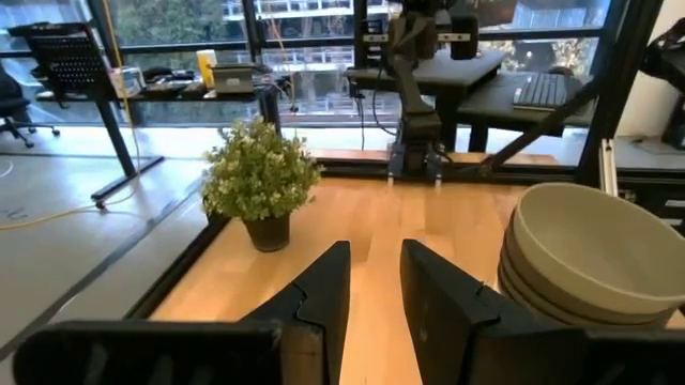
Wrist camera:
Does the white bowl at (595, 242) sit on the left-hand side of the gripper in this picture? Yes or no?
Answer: no
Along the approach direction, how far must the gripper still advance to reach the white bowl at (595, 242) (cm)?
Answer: 24.3 cm
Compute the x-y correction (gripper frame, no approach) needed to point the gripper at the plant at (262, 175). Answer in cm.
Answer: left: 13.4 cm / down: 9.2 cm
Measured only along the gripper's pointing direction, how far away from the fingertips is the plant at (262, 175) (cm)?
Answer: 39.3 cm
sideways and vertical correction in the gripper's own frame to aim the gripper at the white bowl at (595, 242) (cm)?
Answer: right: 26.5 cm / down: 12.3 cm
